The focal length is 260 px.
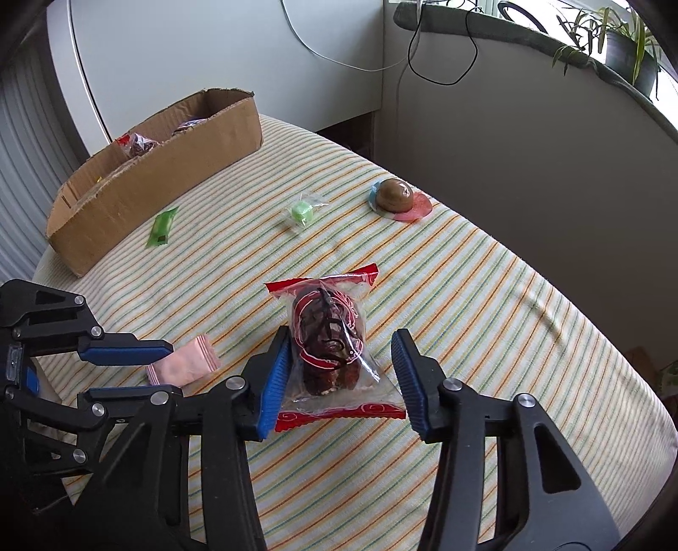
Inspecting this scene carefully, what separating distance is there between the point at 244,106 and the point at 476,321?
0.872ft

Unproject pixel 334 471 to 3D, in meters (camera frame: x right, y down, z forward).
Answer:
(-0.003, 0.098, 0.097)

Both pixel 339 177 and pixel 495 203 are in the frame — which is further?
pixel 495 203

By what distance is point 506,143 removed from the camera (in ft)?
1.33

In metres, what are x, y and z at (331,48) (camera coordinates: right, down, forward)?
(-0.020, -0.460, 0.402)

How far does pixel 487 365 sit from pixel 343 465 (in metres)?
0.09

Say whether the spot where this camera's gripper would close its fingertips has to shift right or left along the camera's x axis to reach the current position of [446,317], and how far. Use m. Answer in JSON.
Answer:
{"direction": "right", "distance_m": 0.060}

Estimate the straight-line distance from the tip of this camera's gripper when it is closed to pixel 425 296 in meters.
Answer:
0.06

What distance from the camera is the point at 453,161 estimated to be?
1.766ft

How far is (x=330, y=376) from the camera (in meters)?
0.10

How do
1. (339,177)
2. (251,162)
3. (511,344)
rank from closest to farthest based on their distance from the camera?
1. (511,344)
2. (339,177)
3. (251,162)

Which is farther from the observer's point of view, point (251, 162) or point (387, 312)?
point (251, 162)

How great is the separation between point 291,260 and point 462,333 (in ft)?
0.38

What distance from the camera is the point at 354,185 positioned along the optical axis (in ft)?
0.69

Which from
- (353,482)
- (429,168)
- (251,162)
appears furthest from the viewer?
(429,168)

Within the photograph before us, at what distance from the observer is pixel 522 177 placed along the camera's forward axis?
42.0cm

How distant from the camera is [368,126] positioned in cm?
67.6

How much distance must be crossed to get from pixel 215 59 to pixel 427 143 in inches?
19.75

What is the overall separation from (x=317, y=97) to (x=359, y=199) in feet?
1.40

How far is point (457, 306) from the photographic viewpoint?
0.471 ft

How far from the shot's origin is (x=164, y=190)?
19.8cm

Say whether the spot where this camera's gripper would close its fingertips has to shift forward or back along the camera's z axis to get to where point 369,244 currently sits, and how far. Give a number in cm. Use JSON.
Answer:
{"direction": "forward", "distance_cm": 4.4}

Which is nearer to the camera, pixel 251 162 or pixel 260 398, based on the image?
pixel 260 398

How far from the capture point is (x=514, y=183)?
1.454 feet

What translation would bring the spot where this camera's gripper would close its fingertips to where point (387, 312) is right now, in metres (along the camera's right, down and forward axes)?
(0.025, -0.011, 0.015)

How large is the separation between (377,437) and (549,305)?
0.14 metres

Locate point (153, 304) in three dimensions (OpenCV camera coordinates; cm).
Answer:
(-13.6, 2.6, 15.2)
